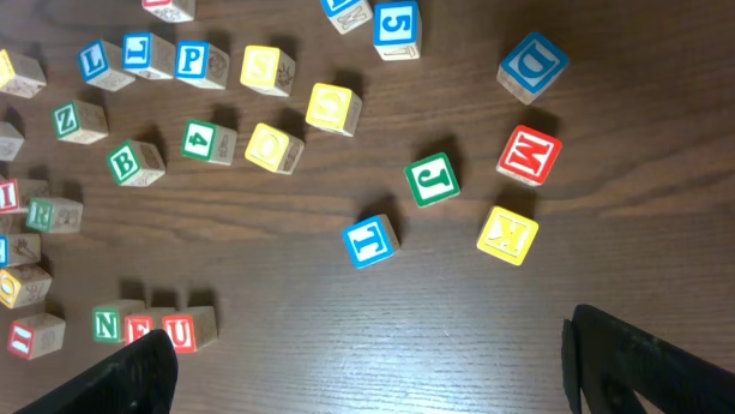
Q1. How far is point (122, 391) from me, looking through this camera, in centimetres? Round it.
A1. 7

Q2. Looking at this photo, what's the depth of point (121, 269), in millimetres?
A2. 367

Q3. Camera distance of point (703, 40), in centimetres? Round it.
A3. 25

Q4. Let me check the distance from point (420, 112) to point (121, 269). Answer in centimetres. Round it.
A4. 32

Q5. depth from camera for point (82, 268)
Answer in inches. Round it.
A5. 15

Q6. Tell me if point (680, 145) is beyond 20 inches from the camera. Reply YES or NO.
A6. NO.

